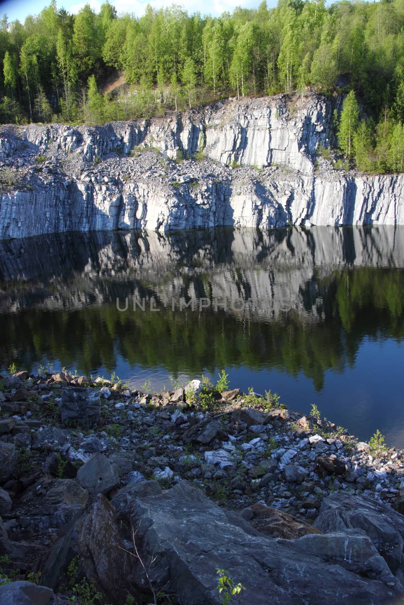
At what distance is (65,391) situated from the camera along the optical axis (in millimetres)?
14695

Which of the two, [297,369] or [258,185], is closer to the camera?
[297,369]

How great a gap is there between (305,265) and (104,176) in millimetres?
41880

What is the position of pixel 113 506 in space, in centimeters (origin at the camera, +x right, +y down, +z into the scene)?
(-135, 312, 689)

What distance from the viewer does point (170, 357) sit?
23562 millimetres

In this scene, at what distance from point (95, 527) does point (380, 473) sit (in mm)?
8712

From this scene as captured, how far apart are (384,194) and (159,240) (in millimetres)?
32153

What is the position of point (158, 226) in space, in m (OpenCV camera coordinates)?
(-6.77, -11.76, 69.56)

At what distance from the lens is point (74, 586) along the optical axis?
5332 mm

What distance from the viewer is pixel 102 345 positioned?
25875 mm

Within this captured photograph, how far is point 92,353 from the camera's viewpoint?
2472cm

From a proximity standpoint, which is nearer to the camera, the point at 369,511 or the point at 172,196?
the point at 369,511

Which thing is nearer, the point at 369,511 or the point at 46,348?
the point at 369,511

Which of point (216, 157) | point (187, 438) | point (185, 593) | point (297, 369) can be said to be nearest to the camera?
point (185, 593)

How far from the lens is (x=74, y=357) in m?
24.2

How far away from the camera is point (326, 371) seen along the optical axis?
21078 millimetres

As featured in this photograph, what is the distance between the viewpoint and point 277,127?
71500 mm

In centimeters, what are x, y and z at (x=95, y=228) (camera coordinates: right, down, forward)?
(-1704, -1187, 7200)

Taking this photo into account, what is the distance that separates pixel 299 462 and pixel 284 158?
65800 mm

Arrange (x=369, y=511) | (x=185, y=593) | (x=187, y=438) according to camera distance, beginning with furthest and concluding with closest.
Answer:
(x=187, y=438)
(x=369, y=511)
(x=185, y=593)

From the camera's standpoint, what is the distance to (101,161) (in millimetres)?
75375

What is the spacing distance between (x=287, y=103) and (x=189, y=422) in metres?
70.1

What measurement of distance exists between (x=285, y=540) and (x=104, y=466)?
13.9 ft
